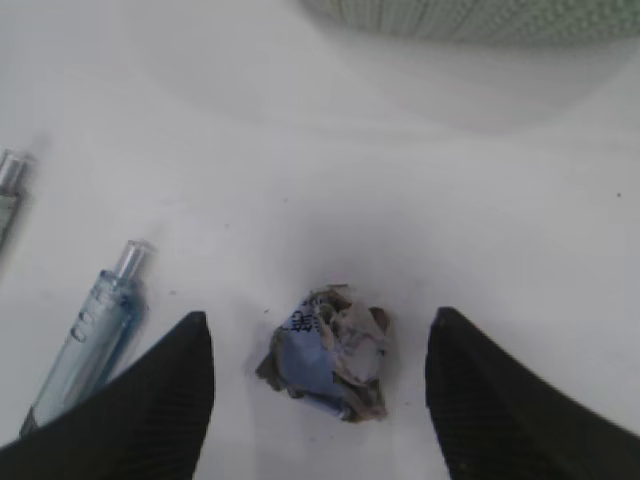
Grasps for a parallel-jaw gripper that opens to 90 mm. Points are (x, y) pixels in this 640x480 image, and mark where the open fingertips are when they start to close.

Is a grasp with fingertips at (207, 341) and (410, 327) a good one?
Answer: No

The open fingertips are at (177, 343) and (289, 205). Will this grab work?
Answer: No

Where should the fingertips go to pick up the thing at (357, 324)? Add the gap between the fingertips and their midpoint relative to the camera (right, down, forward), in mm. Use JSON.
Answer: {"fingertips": [[265, 418], [376, 274]], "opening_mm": 51, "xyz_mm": [0, 36, 140]}

